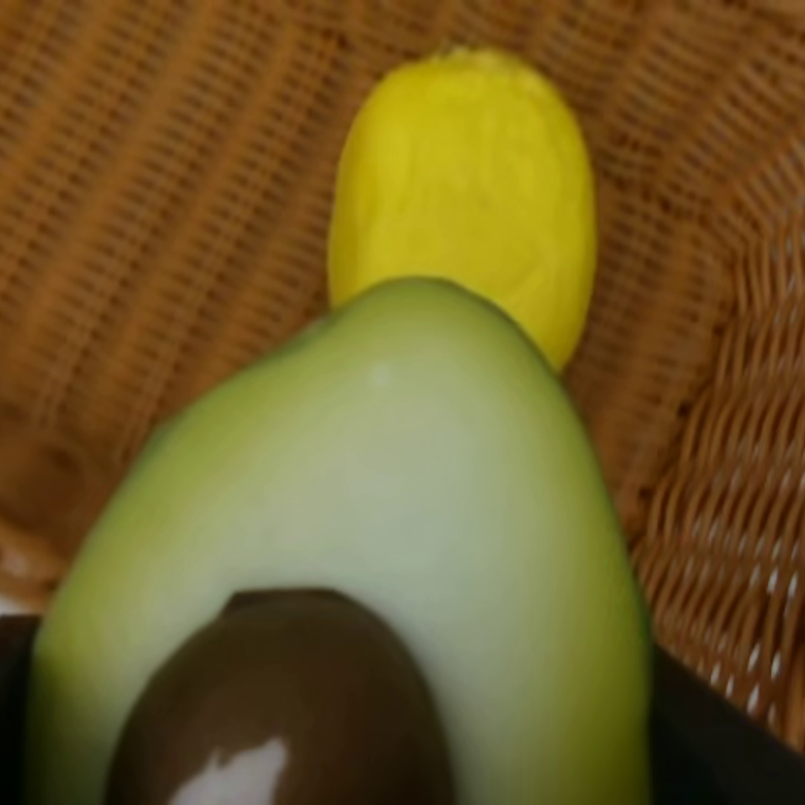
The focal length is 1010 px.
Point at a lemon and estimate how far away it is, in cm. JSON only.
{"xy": [467, 183], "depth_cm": 20.5}
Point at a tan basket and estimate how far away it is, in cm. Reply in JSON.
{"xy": [59, 222], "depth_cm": 26.5}
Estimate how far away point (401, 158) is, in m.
0.207
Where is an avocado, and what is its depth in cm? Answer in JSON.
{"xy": [399, 462], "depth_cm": 9.3}
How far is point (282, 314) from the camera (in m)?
0.263
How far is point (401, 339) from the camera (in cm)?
9.6
